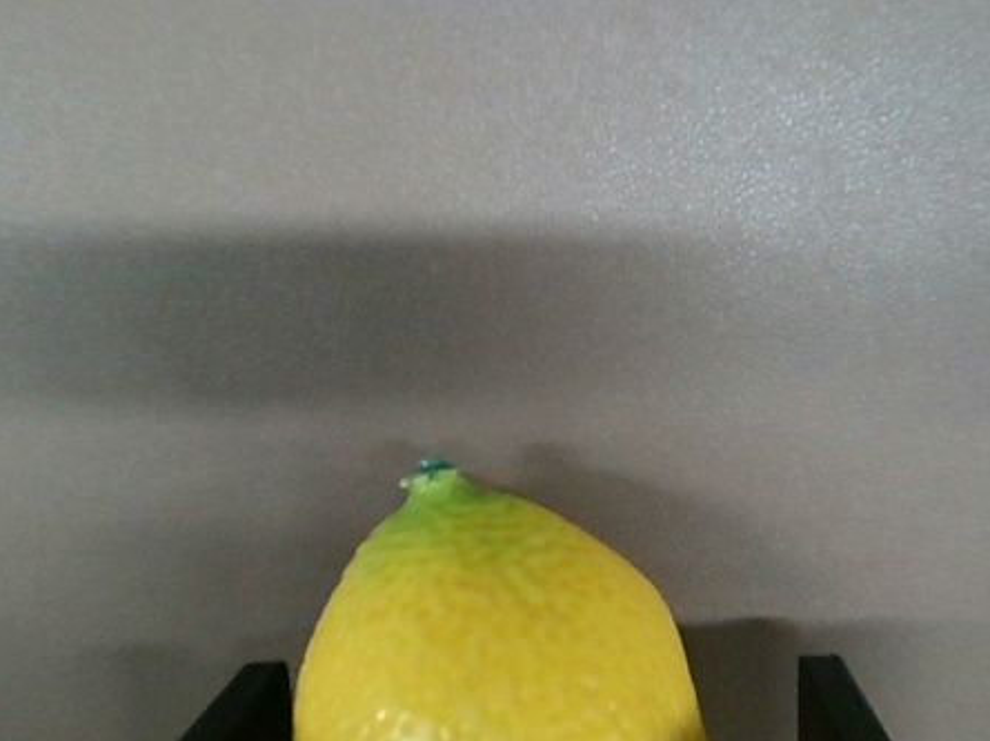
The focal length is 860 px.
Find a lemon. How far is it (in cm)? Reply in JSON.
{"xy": [497, 715], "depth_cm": 10.6}
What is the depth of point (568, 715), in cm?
10.8
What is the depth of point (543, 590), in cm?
11.8
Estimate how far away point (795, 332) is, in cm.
14.9
